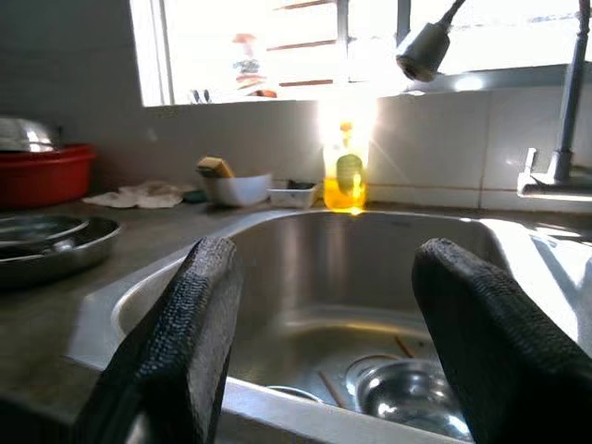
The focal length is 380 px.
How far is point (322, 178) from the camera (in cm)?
71.1
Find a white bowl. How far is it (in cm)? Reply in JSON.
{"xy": [233, 191], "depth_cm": 65.6}
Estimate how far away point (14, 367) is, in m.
0.238
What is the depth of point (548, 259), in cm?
47.2
